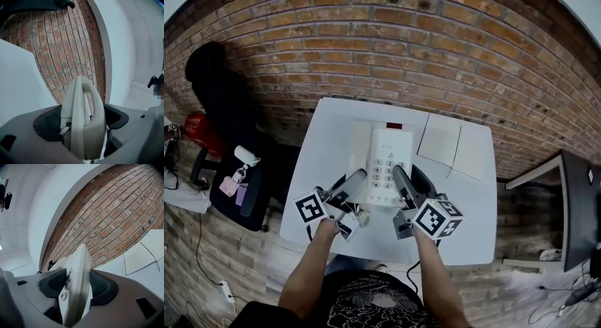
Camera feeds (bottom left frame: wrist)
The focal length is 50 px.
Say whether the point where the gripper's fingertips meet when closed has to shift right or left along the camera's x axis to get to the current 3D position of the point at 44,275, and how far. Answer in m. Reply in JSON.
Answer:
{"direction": "left", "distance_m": 0.038}

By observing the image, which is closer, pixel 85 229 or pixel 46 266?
pixel 85 229

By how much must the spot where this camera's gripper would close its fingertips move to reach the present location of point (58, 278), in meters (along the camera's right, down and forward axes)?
(-0.023, 0.003, -0.039)

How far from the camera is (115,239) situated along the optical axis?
1.151 ft

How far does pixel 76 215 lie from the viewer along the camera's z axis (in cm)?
44.7

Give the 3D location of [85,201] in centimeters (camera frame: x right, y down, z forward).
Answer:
(4.5, -43.2, 37.1)

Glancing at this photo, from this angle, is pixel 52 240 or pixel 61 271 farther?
pixel 52 240

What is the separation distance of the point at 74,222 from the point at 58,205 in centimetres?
23.3

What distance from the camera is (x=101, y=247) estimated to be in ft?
1.367

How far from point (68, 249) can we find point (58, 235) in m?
0.256

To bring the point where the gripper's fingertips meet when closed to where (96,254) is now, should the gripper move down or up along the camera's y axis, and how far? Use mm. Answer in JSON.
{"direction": "down", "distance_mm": 28}

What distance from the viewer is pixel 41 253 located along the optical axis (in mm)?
842

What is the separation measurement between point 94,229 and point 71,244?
0.299 metres

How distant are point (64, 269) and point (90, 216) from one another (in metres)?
0.451

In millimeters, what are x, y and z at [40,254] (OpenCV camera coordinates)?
(-886, 187, 822)

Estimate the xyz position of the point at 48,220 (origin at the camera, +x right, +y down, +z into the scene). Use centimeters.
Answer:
(-38.0, -30.3, 44.8)

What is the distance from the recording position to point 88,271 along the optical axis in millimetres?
103

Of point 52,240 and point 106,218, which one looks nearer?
point 106,218

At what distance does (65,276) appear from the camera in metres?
0.093

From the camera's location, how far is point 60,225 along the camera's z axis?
57.2 centimetres

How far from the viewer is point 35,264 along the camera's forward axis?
1.581m

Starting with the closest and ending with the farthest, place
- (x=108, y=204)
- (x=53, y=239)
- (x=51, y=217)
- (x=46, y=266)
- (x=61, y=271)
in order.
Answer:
(x=61, y=271) < (x=108, y=204) < (x=51, y=217) < (x=53, y=239) < (x=46, y=266)

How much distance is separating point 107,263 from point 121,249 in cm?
17.2

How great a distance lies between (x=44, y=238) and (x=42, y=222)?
0.792ft

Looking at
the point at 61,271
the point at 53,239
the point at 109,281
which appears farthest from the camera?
the point at 53,239

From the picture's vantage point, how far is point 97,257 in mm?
455

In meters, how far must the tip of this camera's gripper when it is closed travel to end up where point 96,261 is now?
0.406
